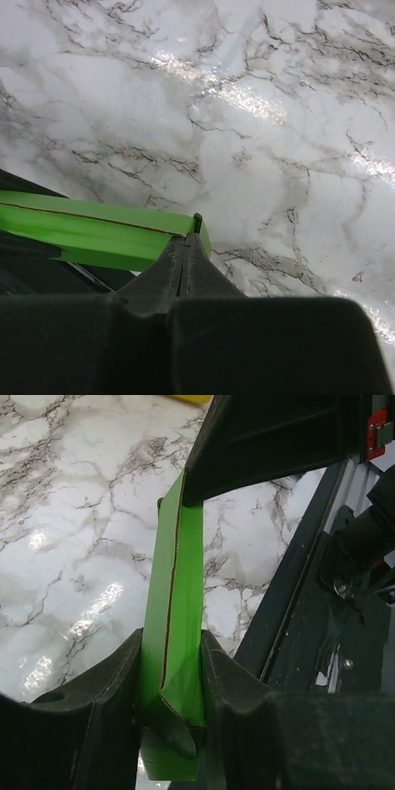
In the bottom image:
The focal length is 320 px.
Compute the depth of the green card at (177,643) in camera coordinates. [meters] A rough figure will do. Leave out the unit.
0.12
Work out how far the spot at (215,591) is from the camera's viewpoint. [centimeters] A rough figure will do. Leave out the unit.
32
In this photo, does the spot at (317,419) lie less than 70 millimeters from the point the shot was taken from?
Nope
